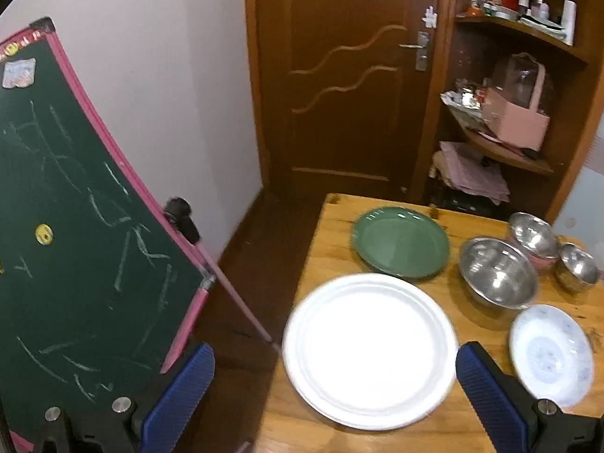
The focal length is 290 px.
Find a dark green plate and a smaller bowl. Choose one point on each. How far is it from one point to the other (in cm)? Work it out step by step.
Dark green plate: at (397, 241), depth ≈ 51.0 cm
Smaller bowl: at (572, 272), depth ≈ 39.4 cm
Gap across the image ≈ 32.8 cm
Depth gap = 51.0 − 39.4 = 11.6 cm
Total distance = √(gap across the image² + depth gap²) = √(32.8² + 11.6²) = 34.8 cm
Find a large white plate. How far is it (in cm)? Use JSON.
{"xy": [369, 347], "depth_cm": 37.6}
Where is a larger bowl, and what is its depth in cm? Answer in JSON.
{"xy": [494, 268], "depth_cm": 45.4}
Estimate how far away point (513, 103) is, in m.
0.691
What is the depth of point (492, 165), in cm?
111.0
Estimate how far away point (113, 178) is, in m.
0.386
